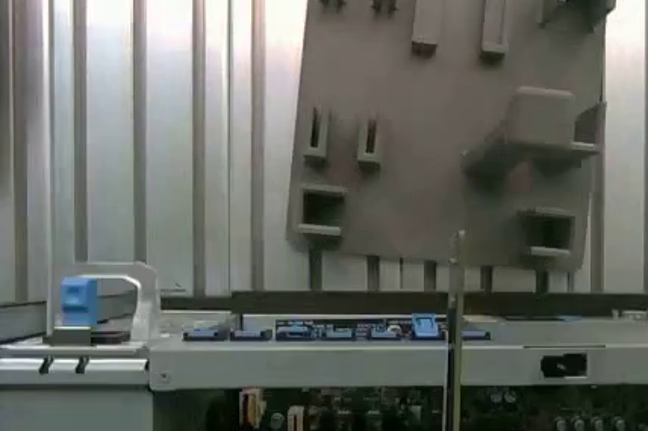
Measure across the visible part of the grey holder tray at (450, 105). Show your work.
Real size ≈ 20.1 cm
Opposite edges: (300, 89), (605, 115)
Apparent size = √((605 - 300)² + (115 - 89)²) = 306 px
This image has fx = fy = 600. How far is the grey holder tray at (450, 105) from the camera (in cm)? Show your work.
Depth = focal length × real size / apparent size = 600 × 20.1 / 306 = 39.4 cm
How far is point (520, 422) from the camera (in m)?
0.406
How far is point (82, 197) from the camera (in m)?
0.401
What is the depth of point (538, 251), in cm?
38.1
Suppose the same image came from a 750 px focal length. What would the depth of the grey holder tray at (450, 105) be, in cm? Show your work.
Depth = focal length × real size / apparent size = 750 × 20.1 / 306 = 49.3 cm
